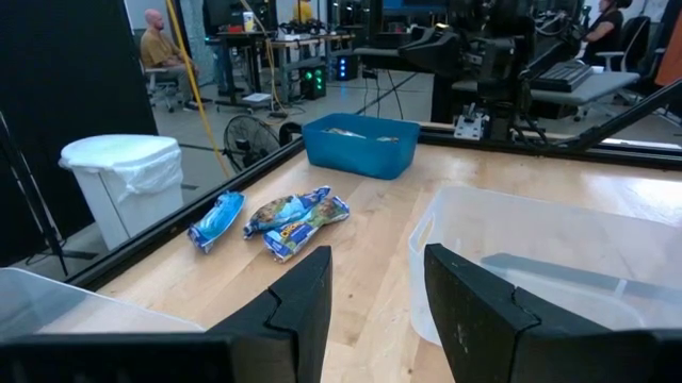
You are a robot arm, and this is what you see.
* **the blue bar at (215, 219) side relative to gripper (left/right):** left
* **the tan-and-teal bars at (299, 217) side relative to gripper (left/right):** left
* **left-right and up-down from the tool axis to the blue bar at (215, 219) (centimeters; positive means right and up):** [-16.4, -11.3]
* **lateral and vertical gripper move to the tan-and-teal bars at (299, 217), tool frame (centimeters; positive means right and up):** [-6.5, -11.6]
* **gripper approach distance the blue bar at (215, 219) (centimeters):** 28.0
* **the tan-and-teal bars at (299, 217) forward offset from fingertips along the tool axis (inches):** 11.6
